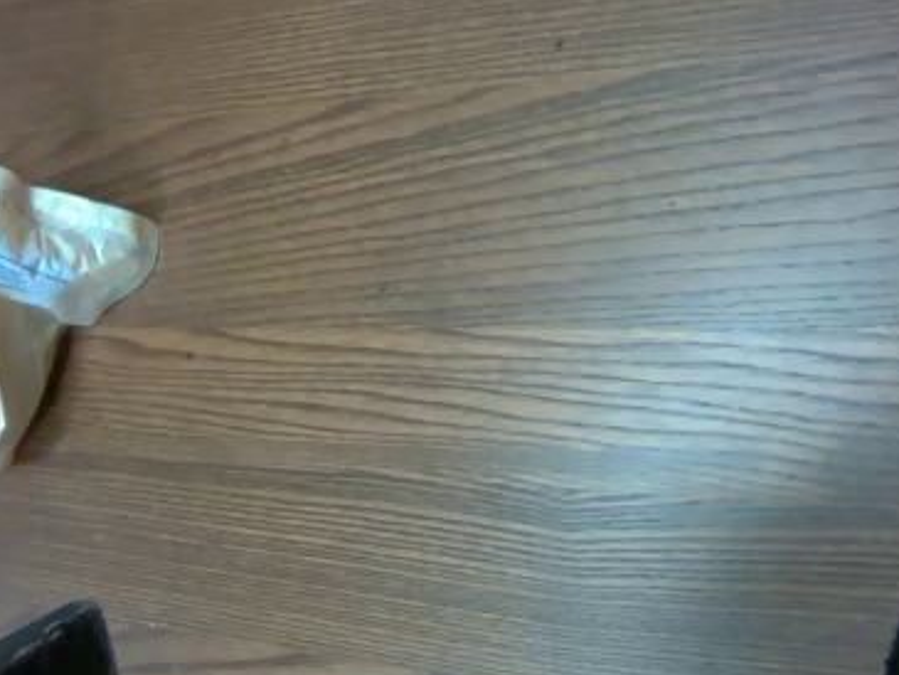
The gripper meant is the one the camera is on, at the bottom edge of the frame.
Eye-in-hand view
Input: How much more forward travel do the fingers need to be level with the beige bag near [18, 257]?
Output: About 31.8 cm
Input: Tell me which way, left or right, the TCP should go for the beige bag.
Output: Left
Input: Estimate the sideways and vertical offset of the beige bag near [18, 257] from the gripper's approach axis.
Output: Left 24.7 cm and down 5.3 cm
